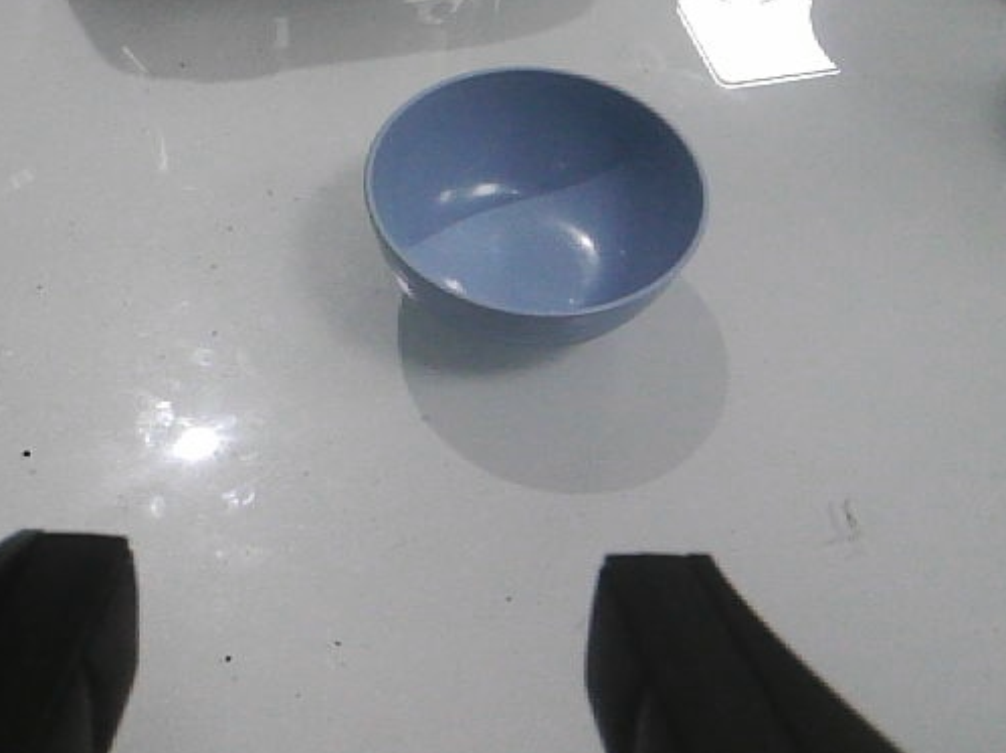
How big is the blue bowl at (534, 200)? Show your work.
Real size: about 13.3 cm
Edges: (370, 150), (686, 256)
Size in the image = sqrt((686 - 370)^2 + (256 - 150)^2) = 333 px
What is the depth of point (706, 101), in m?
0.500
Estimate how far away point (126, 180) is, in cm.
47.0
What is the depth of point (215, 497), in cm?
37.7
